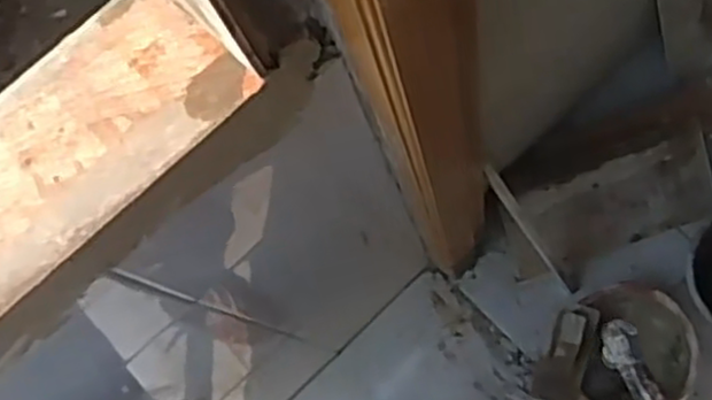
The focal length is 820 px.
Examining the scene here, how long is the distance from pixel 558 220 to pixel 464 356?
0.316 meters

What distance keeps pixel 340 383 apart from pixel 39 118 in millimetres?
1044

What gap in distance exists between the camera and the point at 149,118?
25.04 inches

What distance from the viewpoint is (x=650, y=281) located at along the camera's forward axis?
1351 millimetres

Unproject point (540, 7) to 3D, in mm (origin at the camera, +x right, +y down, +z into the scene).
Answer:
(315, -330, 1373)

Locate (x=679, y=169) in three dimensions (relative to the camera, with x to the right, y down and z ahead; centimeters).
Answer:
(60.9, -5.9, 146.9)

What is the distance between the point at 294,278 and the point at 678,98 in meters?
0.812

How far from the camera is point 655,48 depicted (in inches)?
57.37

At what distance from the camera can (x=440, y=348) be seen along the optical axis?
5.089ft

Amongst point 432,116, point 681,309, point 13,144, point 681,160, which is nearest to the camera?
point 13,144

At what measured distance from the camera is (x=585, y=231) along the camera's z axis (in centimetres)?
149.4

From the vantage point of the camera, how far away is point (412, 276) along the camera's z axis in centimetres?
156.0

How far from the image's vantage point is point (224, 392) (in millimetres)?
1589

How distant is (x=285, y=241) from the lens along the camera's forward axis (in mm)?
1594

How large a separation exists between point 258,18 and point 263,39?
0.020 meters

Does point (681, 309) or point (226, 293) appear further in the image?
point (226, 293)

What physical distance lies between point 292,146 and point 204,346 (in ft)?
1.358

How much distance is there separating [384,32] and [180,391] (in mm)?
1170

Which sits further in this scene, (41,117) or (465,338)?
(465,338)

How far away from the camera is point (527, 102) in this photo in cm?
145.9

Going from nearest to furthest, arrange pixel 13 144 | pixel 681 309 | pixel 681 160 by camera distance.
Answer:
1. pixel 13 144
2. pixel 681 309
3. pixel 681 160

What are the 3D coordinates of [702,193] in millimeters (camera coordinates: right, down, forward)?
(650, -13, 1455)

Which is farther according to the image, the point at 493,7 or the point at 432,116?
the point at 493,7
